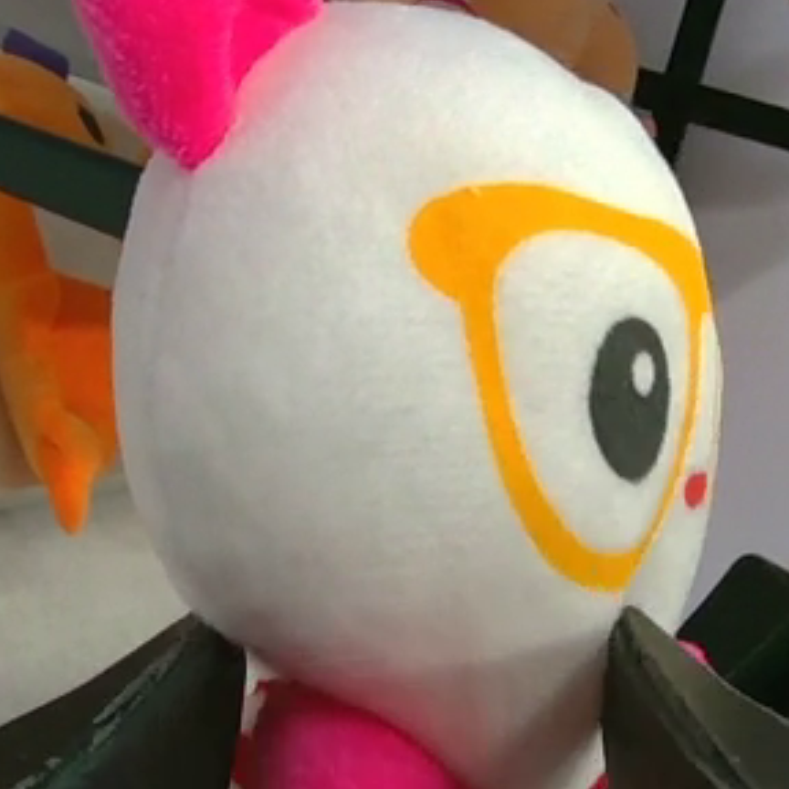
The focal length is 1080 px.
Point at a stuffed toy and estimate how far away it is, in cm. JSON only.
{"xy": [420, 357], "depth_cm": 11.9}
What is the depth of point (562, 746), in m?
0.14
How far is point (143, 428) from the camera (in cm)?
12.5
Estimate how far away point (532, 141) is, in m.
0.13
